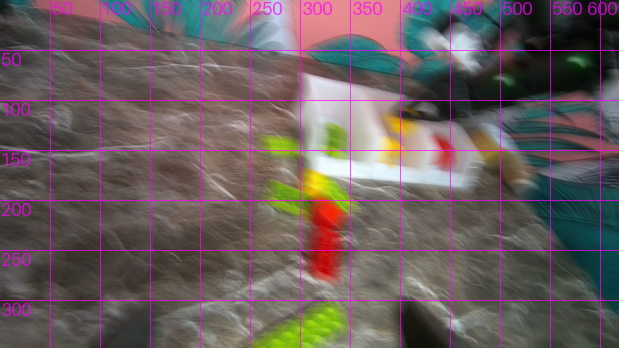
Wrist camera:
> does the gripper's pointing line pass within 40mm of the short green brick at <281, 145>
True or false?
False
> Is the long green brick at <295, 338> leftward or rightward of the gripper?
Right
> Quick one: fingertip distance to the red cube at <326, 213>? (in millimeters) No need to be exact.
~289mm
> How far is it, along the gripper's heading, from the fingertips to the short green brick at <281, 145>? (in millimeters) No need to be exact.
~355mm
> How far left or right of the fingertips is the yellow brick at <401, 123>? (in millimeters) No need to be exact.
Right: 233mm
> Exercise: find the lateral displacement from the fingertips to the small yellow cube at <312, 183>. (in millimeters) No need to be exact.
Right: 62mm
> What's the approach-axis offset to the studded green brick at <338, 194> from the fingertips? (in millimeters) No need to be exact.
~299mm
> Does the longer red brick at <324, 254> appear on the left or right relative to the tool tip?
Right
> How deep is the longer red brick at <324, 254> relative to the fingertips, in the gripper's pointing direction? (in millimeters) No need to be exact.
~204mm
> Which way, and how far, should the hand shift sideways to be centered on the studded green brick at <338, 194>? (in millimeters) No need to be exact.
Right: 115mm
